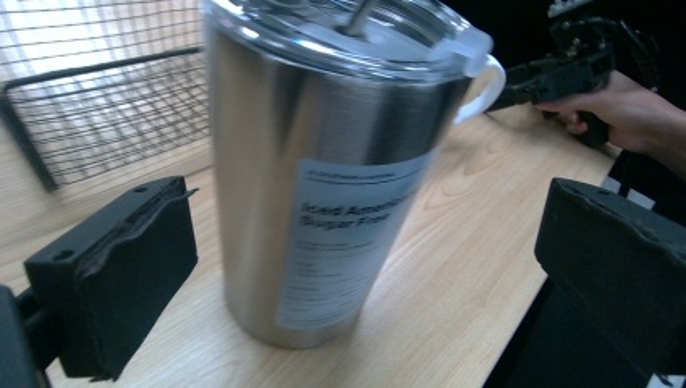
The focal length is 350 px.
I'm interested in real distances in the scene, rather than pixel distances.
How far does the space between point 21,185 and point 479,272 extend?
320 millimetres

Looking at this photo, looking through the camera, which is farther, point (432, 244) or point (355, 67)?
point (432, 244)

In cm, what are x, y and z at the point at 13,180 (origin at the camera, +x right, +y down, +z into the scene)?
(-22.2, -0.9, 23.5)

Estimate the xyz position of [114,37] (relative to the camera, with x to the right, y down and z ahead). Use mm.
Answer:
(-257, -176, 390)

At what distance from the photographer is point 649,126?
0.36 meters

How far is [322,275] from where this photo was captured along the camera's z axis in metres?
0.15

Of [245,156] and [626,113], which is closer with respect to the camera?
[245,156]

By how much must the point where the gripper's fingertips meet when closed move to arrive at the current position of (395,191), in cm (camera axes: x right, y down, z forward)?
(0.9, -0.3, 1.3)

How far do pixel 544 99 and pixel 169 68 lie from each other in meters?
0.40

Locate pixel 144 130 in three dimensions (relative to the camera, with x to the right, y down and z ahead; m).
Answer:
(-0.166, -0.054, 0.292)

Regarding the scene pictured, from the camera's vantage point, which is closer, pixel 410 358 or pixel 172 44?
pixel 410 358

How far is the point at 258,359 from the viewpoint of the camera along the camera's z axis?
0.18 meters

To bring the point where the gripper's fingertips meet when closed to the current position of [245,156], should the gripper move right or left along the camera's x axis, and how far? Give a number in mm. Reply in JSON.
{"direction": "left", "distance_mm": 42}

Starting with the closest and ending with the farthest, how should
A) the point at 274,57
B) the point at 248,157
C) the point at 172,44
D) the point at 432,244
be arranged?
the point at 274,57 < the point at 248,157 < the point at 432,244 < the point at 172,44

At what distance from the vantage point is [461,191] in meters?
0.31

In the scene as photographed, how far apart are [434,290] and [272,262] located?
0.431ft

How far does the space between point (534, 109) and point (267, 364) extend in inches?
17.41

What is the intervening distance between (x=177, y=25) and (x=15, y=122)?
304 millimetres

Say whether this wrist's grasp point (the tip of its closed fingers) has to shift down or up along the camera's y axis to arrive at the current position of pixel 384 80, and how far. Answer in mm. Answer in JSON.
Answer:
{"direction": "up", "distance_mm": 32}

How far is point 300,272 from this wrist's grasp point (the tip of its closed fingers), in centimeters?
5.4

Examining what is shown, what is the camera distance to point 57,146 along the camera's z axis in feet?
0.86

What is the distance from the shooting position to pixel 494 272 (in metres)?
0.25

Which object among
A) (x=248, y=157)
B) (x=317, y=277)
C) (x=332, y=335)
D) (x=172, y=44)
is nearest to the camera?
(x=248, y=157)

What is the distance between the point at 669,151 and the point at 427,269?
0.33m

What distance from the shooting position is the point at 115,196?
0.24 meters

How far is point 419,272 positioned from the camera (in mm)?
243

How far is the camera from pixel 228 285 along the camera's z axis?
0.605 ft
